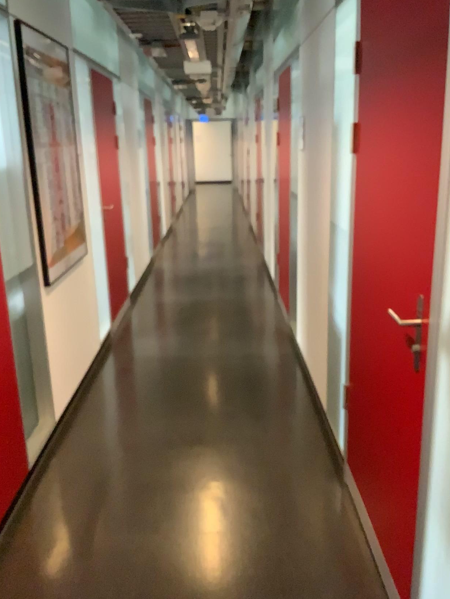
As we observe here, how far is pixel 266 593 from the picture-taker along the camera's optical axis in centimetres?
210

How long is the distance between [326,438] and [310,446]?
0.12 metres

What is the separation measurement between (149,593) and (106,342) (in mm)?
2827

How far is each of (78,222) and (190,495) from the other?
198cm

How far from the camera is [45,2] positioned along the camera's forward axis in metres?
3.25

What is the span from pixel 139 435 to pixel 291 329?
1935 mm

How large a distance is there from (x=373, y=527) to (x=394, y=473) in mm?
422

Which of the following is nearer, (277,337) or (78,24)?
(78,24)

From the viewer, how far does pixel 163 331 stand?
5.00 meters

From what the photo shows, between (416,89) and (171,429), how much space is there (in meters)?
2.30

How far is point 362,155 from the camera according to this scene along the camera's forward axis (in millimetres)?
2267

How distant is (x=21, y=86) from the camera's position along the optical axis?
2767 millimetres

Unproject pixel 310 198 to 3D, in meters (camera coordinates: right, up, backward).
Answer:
(0.50, 0.59, -3.42)

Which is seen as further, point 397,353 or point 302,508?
point 302,508

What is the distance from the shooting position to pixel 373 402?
7.28 ft

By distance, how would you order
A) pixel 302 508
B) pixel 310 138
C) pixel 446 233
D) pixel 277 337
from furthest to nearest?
1. pixel 277 337
2. pixel 310 138
3. pixel 302 508
4. pixel 446 233

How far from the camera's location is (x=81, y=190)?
3918mm

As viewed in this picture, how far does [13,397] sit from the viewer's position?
253 centimetres

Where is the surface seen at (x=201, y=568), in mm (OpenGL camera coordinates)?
(-88, -1019, -2229)

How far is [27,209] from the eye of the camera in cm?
285

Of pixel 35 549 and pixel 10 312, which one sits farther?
pixel 10 312

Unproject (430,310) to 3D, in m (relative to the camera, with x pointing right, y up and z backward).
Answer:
(0.55, -0.03, -1.56)

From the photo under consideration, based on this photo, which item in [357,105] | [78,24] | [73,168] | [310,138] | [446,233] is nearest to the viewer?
[446,233]
